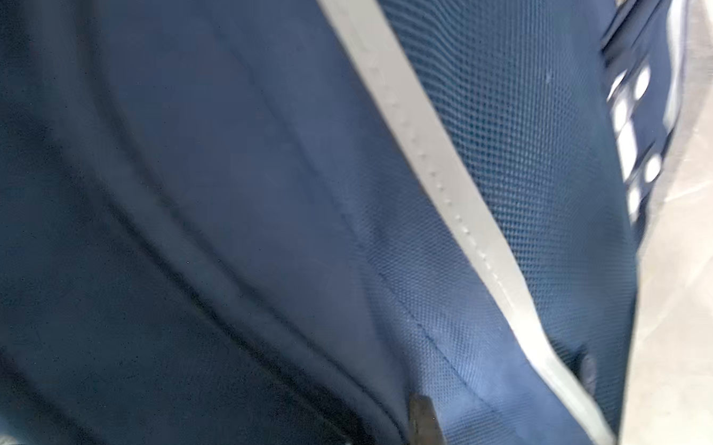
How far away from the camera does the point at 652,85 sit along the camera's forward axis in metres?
0.179

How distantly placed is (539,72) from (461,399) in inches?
3.81

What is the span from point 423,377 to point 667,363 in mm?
754

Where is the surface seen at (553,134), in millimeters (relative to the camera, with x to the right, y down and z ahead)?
(63, -26, 106)

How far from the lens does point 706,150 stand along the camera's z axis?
1.964 ft

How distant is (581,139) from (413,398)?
10.0cm

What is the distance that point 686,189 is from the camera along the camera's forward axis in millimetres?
612

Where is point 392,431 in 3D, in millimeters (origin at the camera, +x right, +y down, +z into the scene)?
(9, 46, 84)

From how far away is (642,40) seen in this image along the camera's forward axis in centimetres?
16.0

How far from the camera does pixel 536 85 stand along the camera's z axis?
97 millimetres

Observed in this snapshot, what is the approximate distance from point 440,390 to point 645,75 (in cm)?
18.4

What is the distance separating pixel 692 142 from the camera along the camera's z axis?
61.6 cm

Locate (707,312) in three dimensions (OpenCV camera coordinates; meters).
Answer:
(0.616, 0.147, 0.554)

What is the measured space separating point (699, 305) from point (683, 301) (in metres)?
0.022

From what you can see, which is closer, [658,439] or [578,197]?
[578,197]

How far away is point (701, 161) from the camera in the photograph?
60.2 cm

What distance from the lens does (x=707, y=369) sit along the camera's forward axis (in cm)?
53.9

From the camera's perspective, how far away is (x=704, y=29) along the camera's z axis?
48.6 cm

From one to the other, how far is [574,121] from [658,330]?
0.728 metres

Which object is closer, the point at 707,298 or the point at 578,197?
the point at 578,197
